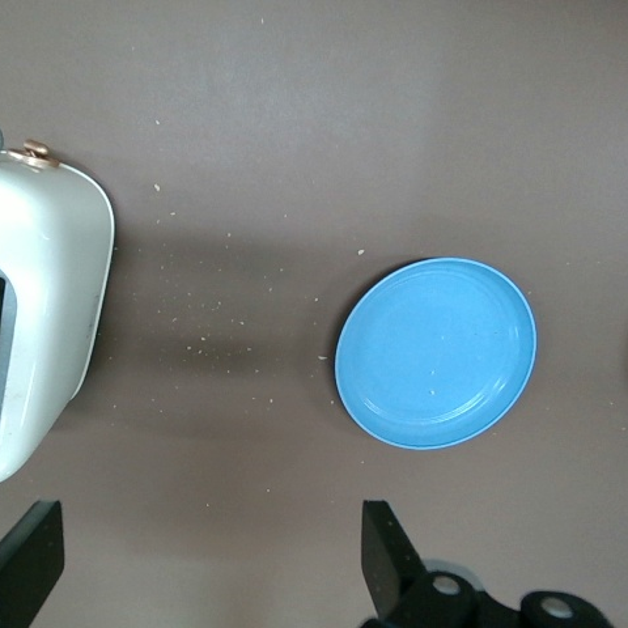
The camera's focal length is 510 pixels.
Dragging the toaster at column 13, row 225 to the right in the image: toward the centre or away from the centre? Toward the centre
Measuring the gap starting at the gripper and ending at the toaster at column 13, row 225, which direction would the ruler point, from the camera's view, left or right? Left
